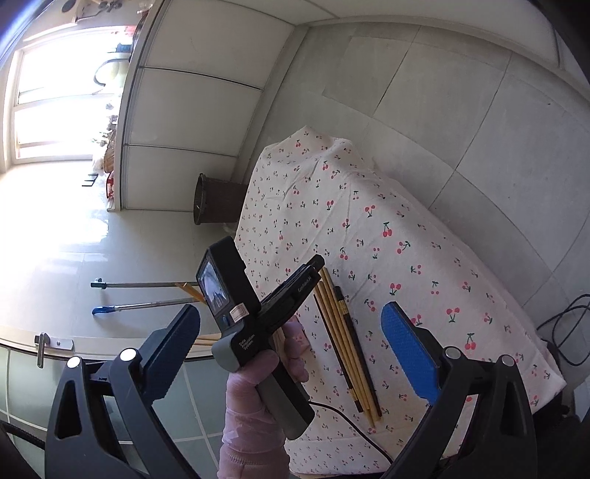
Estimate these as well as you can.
Measured from the camera, the farther of the spot at pixel x=380, y=285 and the spot at pixel x=169, y=111 is the spot at pixel x=169, y=111.
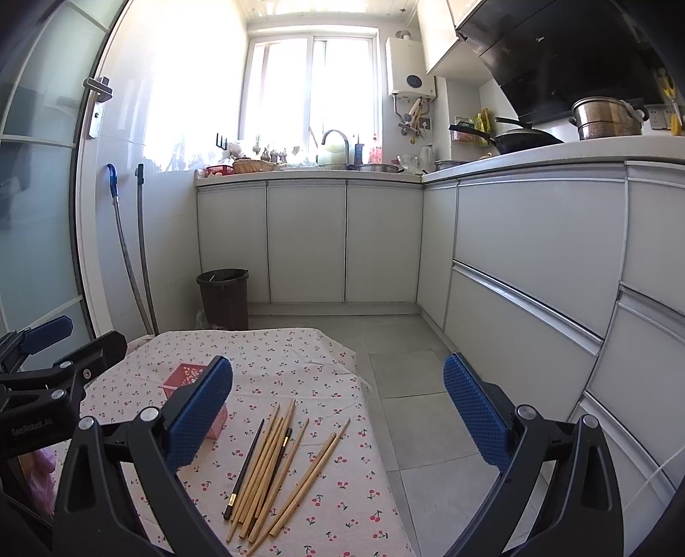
Measured from the camera, the farther of the spot at pixel x=308, y=350 and the spot at pixel x=388, y=118 is the spot at pixel x=388, y=118.
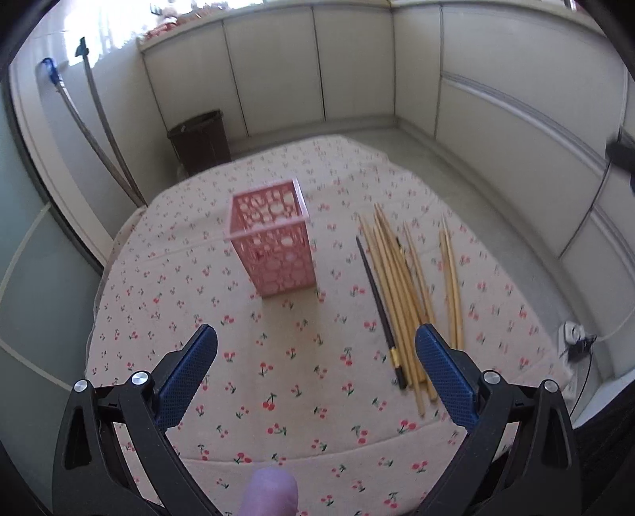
Measured from the camera, the farther of the spot at pixel x=501, y=282 and the spot at pixel x=124, y=267 is the spot at pixel x=124, y=267.
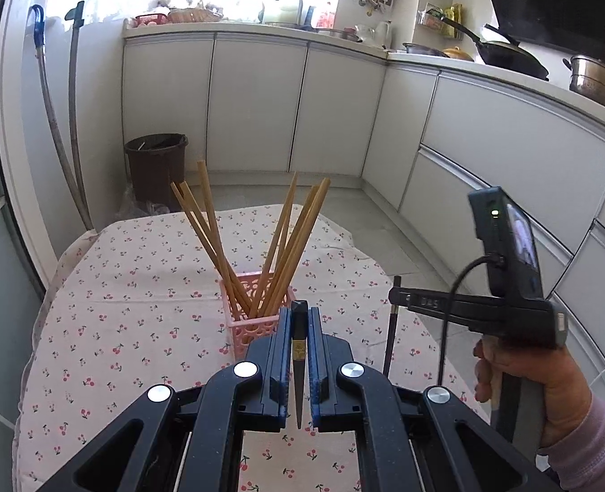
Measured from the camera, the farther of the spot at pixel x=396, y=146 and the spot at pixel x=429, y=348 is the spot at pixel x=396, y=146.
